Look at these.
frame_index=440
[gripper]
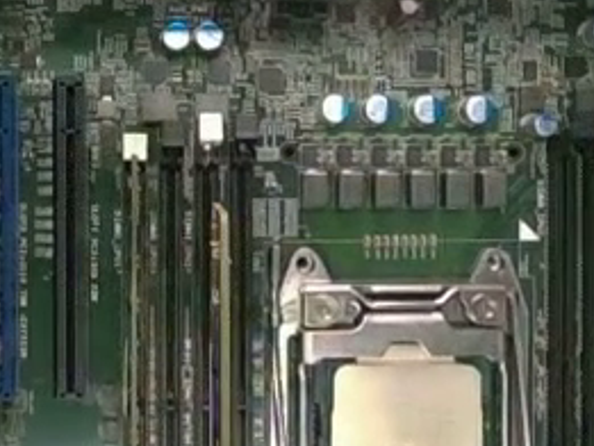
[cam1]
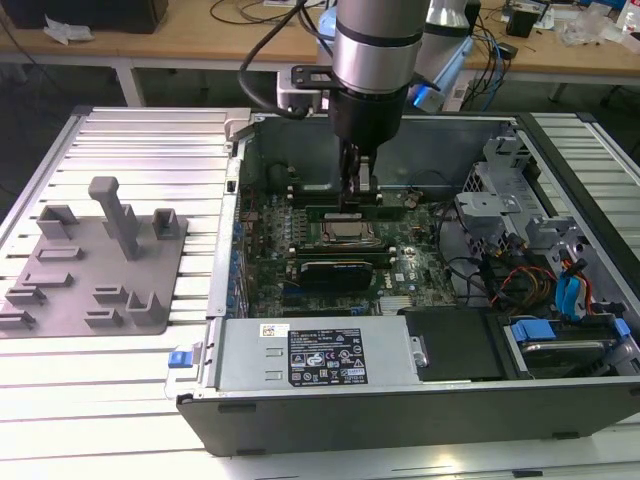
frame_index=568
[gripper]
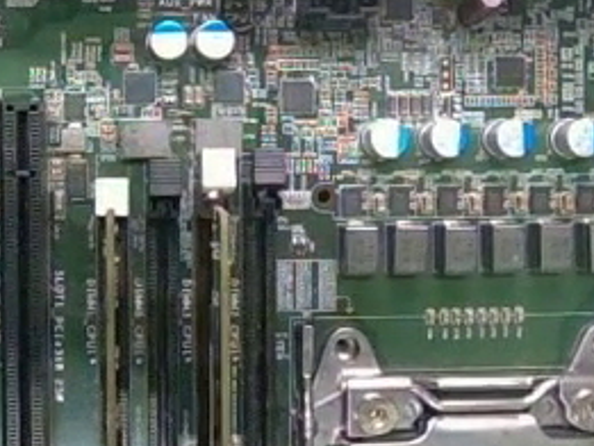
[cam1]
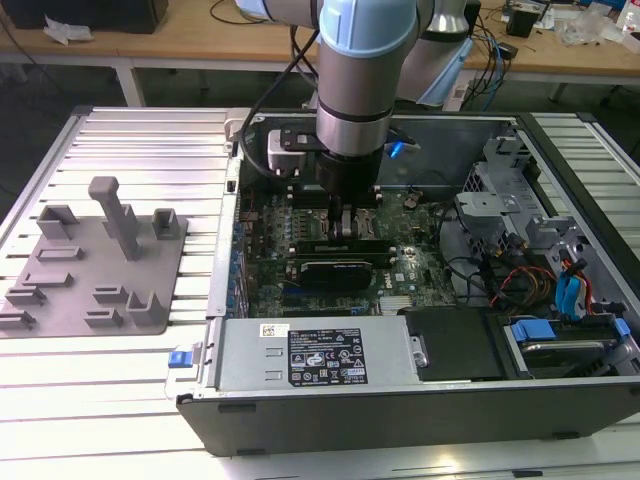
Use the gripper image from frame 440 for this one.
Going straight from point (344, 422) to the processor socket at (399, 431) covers 0.6 inches.
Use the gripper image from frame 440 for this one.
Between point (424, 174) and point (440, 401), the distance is 2.6 inches.
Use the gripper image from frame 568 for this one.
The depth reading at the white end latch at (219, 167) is 6.8 inches.
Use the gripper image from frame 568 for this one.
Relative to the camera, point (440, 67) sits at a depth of 7.8 inches.
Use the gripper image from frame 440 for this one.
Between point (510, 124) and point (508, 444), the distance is 3.7 inches.
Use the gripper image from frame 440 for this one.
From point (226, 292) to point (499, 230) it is 3.2 inches.
